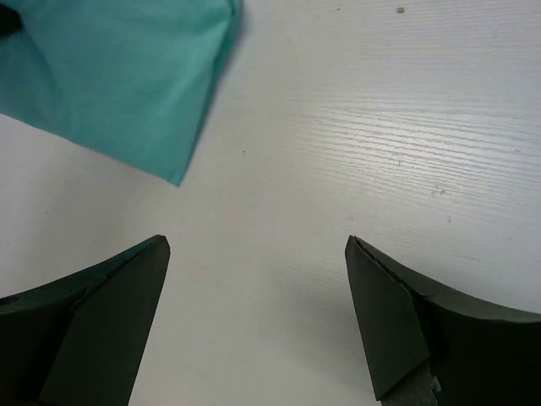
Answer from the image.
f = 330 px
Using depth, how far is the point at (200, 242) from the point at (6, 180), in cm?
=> Just about 42.1 cm.
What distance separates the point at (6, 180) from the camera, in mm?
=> Its depth is about 551 mm.
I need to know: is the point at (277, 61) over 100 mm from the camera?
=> yes
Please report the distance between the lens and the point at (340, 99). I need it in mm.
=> Approximately 296 mm.
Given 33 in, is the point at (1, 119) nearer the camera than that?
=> yes
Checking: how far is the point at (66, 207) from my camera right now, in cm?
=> Estimated at 47.6 cm.
